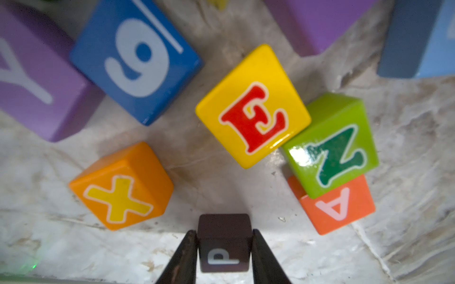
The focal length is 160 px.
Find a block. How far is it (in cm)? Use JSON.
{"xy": [253, 113], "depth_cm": 5.1}
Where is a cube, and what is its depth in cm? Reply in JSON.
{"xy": [124, 187], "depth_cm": 6.2}
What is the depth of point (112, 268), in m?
0.114
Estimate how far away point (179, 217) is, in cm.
9.5
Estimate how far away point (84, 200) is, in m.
0.065
